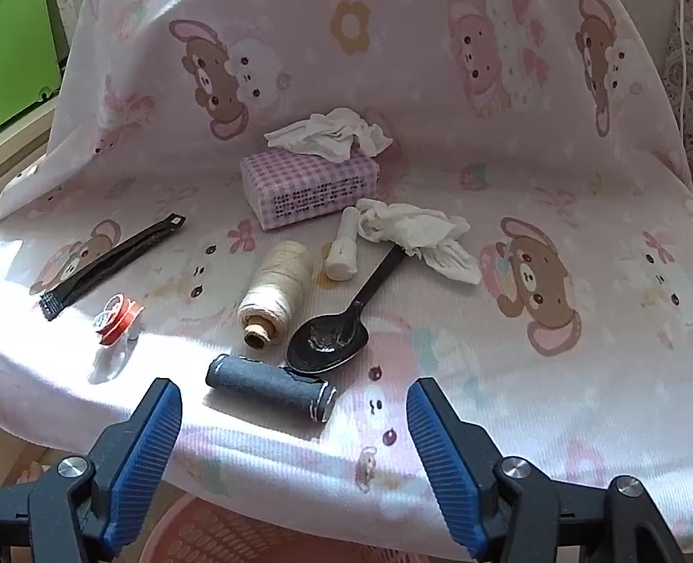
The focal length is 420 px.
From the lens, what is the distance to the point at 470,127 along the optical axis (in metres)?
0.25

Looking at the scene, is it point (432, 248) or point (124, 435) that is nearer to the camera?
point (124, 435)

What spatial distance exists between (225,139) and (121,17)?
11.4cm

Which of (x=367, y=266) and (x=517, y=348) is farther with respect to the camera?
(x=367, y=266)

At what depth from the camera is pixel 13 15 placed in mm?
348

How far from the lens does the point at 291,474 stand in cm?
13.5

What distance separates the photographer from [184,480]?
0.496 feet

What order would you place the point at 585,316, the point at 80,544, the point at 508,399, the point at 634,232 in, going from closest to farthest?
the point at 80,544 < the point at 508,399 < the point at 585,316 < the point at 634,232

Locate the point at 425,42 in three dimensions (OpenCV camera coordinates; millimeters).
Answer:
(51, -141, 216)

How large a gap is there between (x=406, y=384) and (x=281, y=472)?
5.9 cm

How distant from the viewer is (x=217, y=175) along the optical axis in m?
0.29

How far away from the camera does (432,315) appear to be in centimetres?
18.6

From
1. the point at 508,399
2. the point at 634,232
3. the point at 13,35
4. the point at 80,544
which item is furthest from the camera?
the point at 13,35

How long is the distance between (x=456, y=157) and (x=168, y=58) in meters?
0.20

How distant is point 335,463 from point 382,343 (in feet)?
0.19

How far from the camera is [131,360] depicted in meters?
0.17

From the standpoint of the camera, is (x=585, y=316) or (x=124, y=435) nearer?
(x=124, y=435)

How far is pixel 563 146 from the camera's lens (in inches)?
9.53

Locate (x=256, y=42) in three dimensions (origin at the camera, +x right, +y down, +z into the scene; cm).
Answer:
(-4.8, -13.7, 20.6)

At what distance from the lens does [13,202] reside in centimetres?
25.5

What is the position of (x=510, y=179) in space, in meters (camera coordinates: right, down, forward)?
(0.114, -0.068, 0.265)

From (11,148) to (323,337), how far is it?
51.4cm

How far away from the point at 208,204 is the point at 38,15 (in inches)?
20.19
